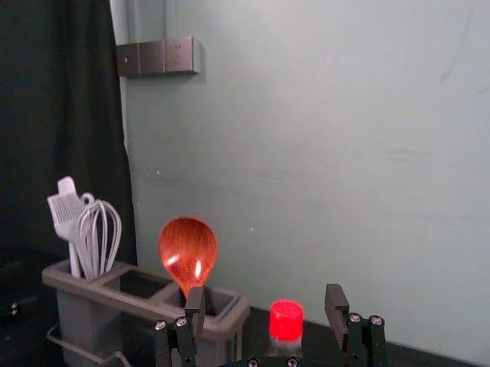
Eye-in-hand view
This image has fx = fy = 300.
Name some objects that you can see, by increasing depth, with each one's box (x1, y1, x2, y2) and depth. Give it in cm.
- bottle with red cap: [266, 299, 304, 358], 25.0 cm
- wooden spoon: [158, 217, 218, 298], 31.4 cm
- gray utensil holder: [42, 260, 250, 367], 32.3 cm
- white whisk: [76, 200, 122, 276], 34.5 cm
- white spatula: [57, 177, 81, 278], 35.9 cm
- metal wall socket: [116, 37, 200, 77], 80.9 cm
- black curtain: [0, 0, 136, 264], 83.6 cm

